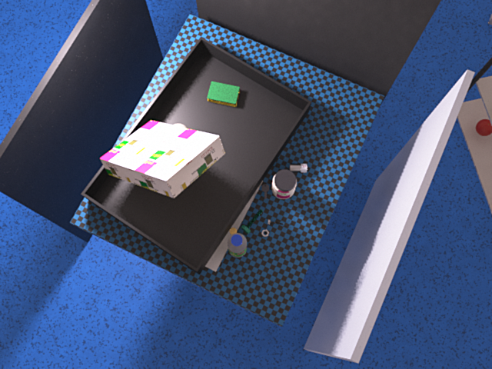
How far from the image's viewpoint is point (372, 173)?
7.952 ft

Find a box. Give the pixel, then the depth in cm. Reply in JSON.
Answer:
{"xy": [163, 157], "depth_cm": 141.3}

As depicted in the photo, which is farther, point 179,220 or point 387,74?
point 387,74

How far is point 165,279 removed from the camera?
2.299 metres

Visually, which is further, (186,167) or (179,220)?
(179,220)

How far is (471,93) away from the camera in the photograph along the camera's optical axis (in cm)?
252.8

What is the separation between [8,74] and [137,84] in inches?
33.60

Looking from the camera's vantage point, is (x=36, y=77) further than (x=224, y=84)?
Yes

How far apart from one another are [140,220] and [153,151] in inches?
9.55

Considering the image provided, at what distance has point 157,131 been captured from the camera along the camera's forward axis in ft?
5.043

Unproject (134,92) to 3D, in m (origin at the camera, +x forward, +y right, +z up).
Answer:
(2.111, -0.434, 0.359)

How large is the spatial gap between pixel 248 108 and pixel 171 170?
434 millimetres

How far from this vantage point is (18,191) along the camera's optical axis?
1605mm

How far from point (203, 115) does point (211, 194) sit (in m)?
0.252

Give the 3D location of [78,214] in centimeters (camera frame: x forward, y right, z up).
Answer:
(159.3, -49.5, -8.7)

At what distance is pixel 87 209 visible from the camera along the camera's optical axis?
1597 mm

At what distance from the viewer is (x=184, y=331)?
2.241 metres

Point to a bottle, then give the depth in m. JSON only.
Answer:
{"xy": [237, 244], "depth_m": 1.423}

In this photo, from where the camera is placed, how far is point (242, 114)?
65.92 inches
